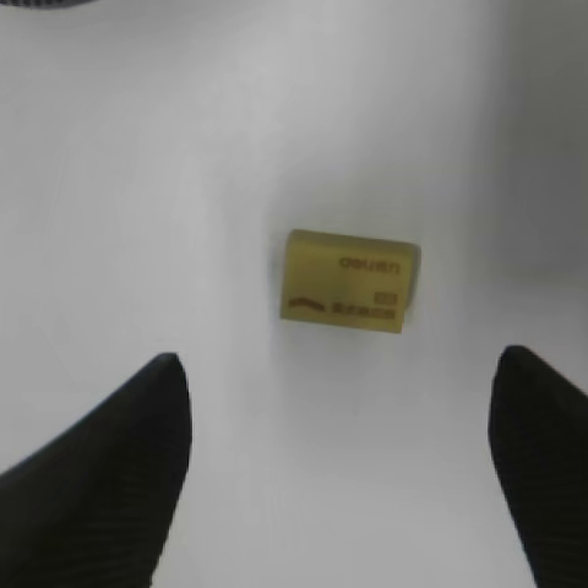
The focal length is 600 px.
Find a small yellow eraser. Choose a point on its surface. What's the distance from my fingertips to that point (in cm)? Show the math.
Where the fingertips would meet: pixel (342, 397), depth ≈ 12.1 cm
Small yellow eraser: pixel (343, 281), depth ≈ 14.9 cm
Forward = object depth - fingertip depth = 14.9 - 12.1 = 2.8 cm
Right of the fingertips ≈ 0.0 cm
Down from the fingertips ≈ -2.3 cm
Distance = √(forward² + right² + down²) = √(2.8² + 0.0² + (-2.3)²) = 3.6 cm
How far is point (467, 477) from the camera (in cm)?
17.6
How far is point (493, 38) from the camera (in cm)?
13.5
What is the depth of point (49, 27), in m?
0.141
